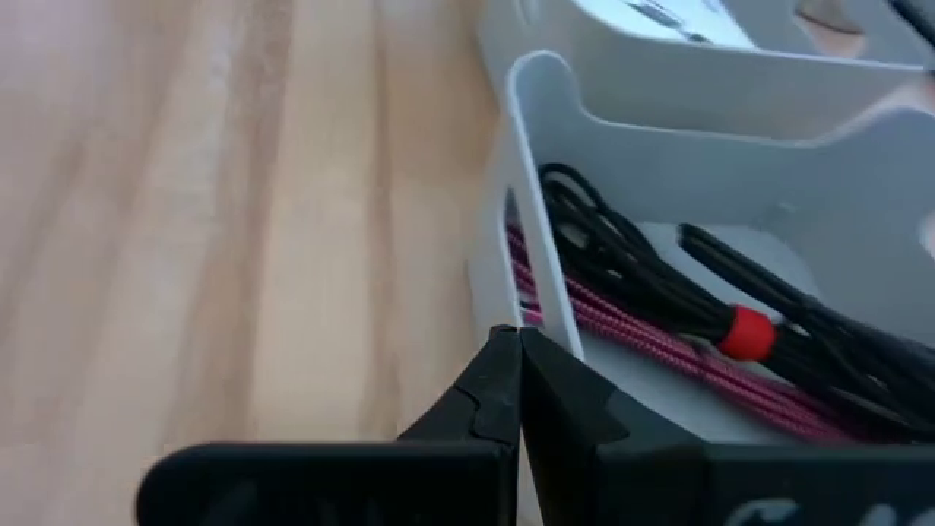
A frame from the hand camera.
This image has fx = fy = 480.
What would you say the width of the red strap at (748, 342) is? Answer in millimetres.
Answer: Approx. 16 millimetres.
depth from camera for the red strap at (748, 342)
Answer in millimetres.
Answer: Approx. 175 millimetres.
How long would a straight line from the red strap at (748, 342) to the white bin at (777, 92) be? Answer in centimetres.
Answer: Approx. 10.4 centimetres.
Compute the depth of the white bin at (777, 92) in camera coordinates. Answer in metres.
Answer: Approx. 0.195 metres.
